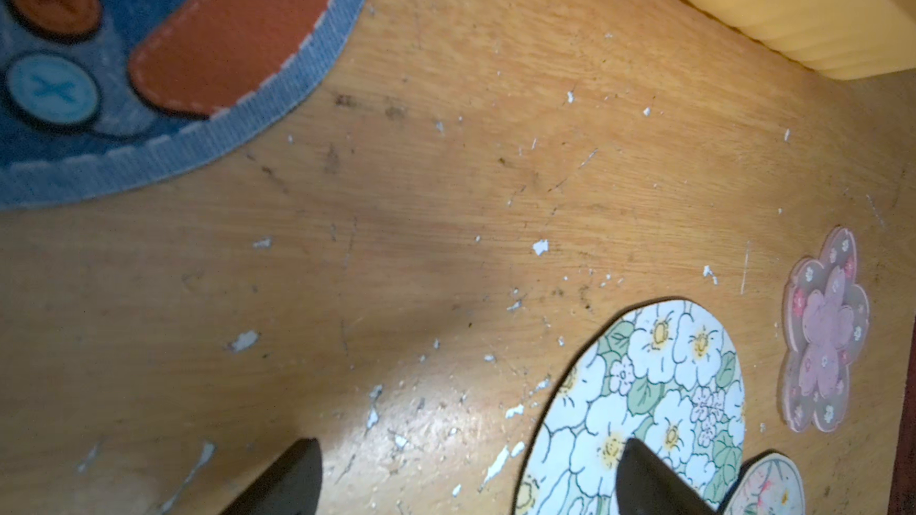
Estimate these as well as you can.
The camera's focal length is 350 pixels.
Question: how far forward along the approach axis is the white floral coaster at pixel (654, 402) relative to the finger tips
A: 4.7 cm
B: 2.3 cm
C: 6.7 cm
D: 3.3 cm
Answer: C

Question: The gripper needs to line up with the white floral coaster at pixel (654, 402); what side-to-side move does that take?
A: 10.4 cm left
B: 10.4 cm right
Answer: B

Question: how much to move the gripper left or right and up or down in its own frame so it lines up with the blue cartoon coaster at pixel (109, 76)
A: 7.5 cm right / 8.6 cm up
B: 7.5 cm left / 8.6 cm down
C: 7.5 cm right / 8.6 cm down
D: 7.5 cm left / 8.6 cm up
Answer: D

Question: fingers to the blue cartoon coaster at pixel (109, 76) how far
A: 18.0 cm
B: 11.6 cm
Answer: B

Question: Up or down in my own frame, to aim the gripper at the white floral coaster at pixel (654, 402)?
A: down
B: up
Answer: A

